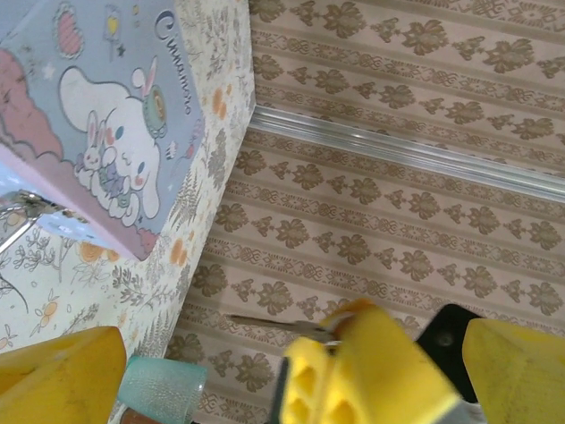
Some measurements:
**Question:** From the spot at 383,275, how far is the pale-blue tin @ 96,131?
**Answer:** Around 654 mm, point to point.

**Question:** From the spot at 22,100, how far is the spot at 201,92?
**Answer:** Around 370 mm, point to point.

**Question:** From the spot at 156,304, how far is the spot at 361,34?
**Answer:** Around 544 mm, point to point.

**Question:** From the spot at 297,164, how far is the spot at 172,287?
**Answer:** Around 406 mm, point to point.

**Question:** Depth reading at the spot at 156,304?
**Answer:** Approximately 507 mm.

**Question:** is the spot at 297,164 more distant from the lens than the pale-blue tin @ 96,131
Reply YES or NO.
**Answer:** YES.

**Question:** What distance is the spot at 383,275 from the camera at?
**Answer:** I'd say 721 mm.

